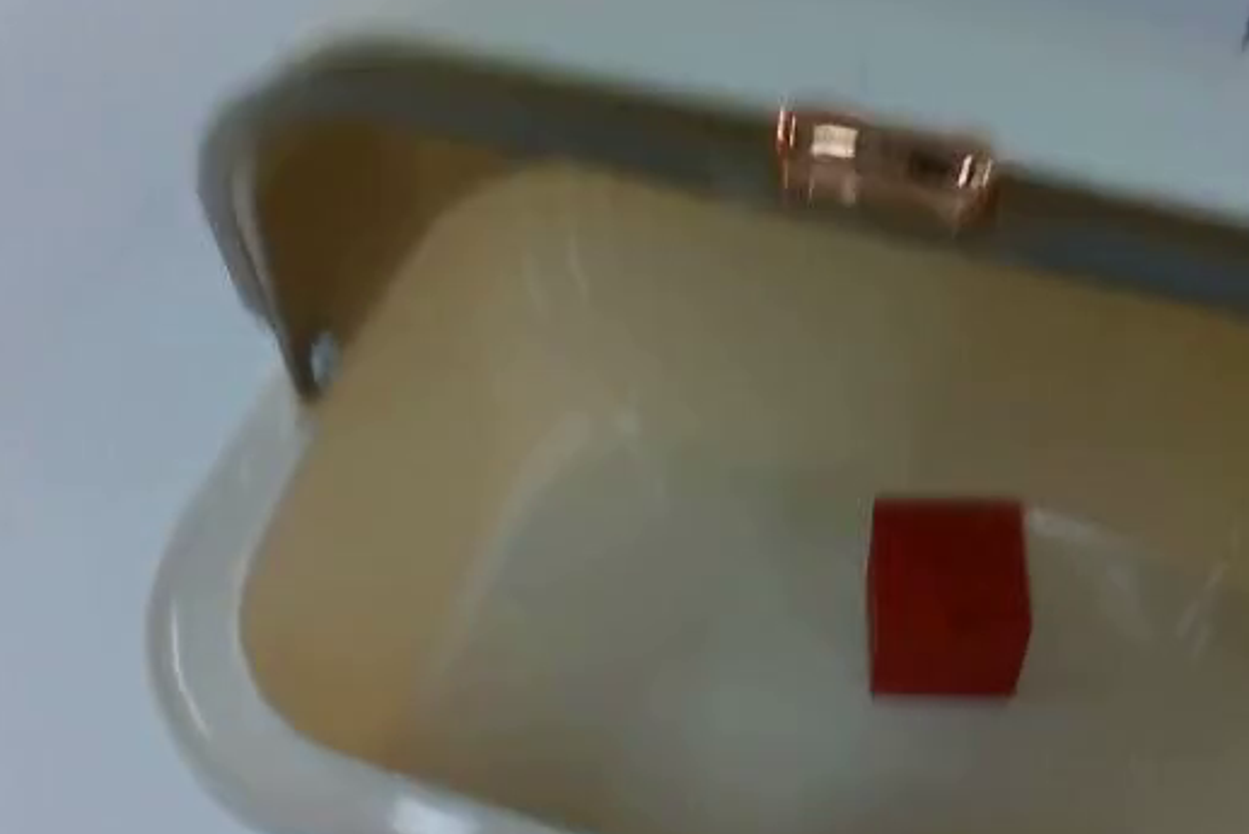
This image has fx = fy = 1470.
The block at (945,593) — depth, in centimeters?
46.9
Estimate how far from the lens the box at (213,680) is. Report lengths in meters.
0.376
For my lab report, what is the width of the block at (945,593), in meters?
0.050
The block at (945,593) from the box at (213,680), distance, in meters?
0.222
